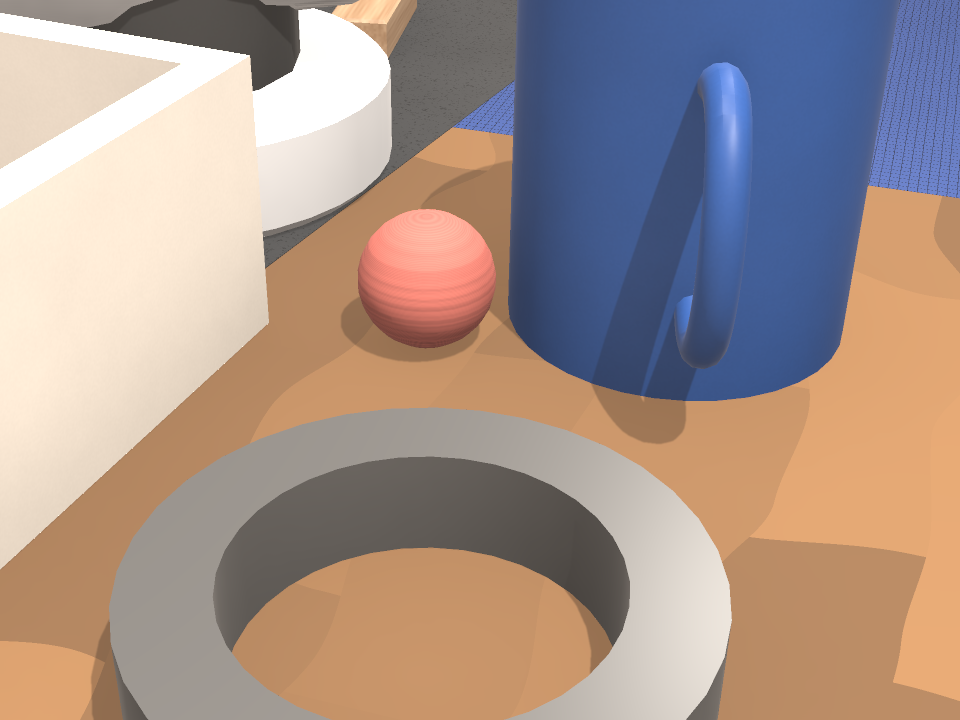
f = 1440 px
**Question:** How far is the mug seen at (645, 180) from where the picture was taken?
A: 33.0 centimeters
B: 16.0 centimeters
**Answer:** A

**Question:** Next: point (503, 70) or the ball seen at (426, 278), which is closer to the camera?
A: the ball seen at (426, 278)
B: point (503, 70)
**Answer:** A

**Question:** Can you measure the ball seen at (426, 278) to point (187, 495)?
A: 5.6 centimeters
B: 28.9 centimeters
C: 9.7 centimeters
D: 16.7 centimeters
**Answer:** C

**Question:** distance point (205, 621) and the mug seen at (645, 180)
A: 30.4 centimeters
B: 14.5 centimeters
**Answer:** B

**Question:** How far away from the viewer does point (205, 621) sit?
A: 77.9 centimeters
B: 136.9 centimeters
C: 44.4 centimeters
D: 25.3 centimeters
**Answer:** D

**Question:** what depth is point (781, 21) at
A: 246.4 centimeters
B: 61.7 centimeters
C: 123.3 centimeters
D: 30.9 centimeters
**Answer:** D

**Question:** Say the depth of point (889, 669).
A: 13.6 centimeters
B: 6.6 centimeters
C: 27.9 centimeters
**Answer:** C

